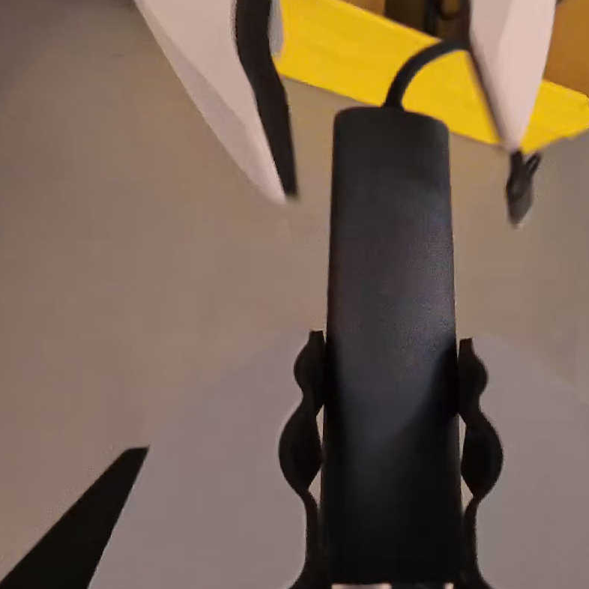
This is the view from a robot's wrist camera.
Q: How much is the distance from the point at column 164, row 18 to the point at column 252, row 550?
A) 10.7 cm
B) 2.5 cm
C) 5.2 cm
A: A) 10.7 cm
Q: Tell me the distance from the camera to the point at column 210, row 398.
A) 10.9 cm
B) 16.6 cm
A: A) 10.9 cm
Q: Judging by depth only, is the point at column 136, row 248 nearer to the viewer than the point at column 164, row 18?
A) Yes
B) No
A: B) No
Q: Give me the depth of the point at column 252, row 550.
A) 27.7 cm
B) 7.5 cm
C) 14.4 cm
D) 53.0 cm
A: B) 7.5 cm
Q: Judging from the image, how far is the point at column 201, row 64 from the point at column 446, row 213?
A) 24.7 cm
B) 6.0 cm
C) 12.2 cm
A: B) 6.0 cm
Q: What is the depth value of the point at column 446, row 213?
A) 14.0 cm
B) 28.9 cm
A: A) 14.0 cm
